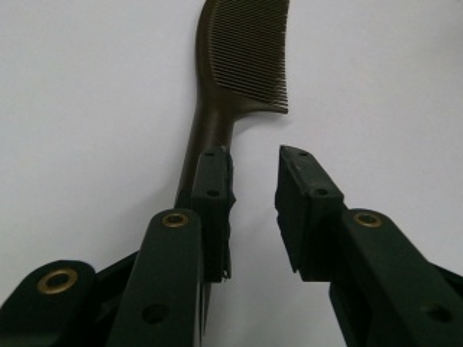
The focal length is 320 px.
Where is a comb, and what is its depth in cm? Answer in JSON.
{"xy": [242, 25], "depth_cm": 18.2}
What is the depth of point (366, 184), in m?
0.154
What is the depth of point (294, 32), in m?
0.195
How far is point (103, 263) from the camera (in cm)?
12.1
